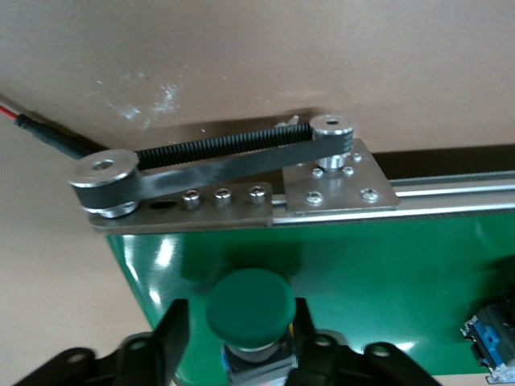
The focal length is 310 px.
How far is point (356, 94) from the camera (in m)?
0.171
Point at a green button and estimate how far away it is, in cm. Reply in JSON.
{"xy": [250, 302], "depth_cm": 13.4}
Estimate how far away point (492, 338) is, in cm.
16.5
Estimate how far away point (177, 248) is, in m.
0.141
